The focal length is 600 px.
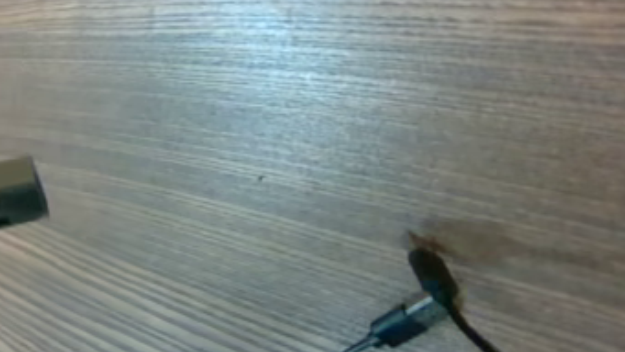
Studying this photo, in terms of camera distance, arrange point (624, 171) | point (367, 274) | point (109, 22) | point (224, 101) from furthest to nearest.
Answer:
1. point (109, 22)
2. point (224, 101)
3. point (367, 274)
4. point (624, 171)

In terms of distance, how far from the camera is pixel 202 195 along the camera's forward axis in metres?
0.29

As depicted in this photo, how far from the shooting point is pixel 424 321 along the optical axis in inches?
9.13

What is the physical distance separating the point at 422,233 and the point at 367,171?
0.108 ft

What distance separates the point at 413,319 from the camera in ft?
0.77

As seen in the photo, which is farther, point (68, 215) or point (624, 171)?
point (68, 215)

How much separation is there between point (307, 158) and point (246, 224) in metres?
0.04

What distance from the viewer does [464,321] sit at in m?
0.23

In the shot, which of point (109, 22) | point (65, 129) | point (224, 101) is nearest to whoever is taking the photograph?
point (224, 101)

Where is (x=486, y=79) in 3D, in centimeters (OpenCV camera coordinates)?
(6.2, -3.5, 21.9)

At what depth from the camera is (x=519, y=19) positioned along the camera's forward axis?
0.21 m

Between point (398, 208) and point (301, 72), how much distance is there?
0.07m

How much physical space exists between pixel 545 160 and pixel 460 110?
0.03m

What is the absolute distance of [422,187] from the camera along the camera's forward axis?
0.23 metres

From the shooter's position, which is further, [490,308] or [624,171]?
[490,308]

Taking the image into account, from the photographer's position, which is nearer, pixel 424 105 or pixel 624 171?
pixel 624 171

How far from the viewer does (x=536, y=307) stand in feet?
0.70

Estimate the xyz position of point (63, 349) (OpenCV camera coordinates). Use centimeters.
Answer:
(-15.4, 10.7, 35.3)

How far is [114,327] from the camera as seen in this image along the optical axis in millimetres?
327

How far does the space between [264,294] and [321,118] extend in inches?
3.34

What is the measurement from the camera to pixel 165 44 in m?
0.30

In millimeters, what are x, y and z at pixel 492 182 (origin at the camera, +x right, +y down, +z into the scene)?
(63, 2, 219)

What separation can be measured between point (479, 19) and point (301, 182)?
0.10m
